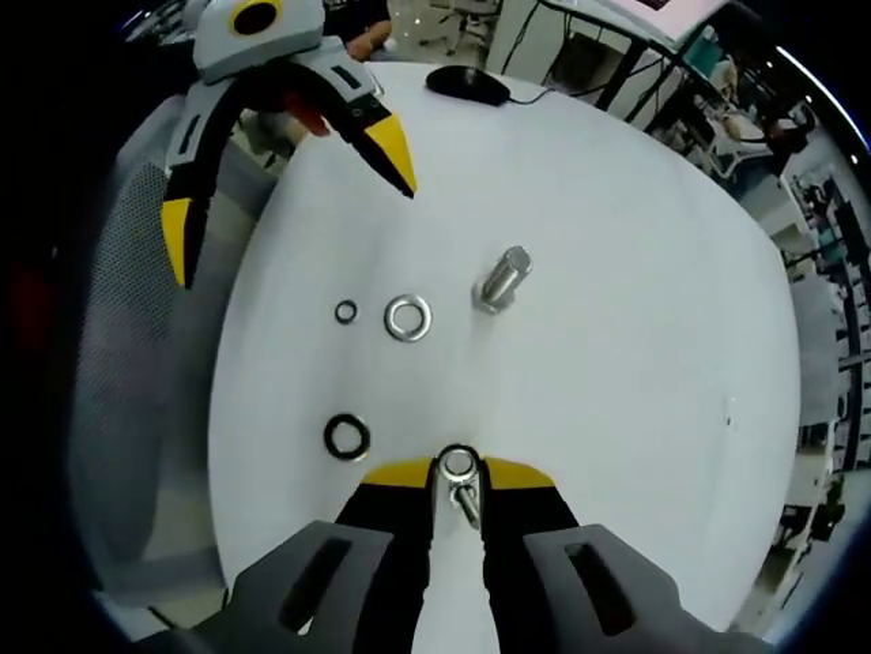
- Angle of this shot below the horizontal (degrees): 76
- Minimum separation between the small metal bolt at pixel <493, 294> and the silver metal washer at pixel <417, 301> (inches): 1.3
